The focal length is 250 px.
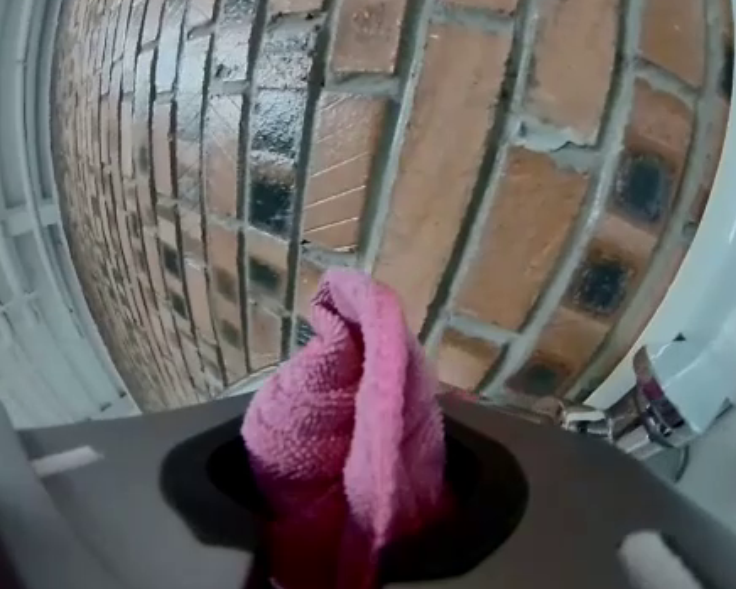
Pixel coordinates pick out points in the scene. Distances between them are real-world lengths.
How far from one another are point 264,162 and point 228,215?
0.227 ft

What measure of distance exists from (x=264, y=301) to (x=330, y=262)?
0.095 meters

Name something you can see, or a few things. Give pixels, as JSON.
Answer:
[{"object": "pink cloth", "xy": [341, 414]}]

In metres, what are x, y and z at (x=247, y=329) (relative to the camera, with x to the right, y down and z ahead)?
(-0.139, 0.044, 0.278)

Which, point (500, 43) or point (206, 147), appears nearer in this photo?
point (500, 43)

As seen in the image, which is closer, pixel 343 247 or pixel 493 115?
pixel 493 115

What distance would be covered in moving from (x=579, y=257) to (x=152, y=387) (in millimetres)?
1149

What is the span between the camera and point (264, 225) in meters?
0.199

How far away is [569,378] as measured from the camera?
6.31 inches

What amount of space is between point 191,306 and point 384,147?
1.090ft

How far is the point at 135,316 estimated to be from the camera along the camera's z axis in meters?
0.474

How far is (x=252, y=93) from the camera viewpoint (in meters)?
0.146

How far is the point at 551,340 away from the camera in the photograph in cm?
15.5

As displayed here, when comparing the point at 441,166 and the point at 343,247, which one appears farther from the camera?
the point at 343,247

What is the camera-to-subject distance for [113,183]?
0.942 ft

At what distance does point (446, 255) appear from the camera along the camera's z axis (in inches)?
6.18

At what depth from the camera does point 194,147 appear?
18.9cm

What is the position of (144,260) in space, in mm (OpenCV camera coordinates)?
(-368, -46, 331)
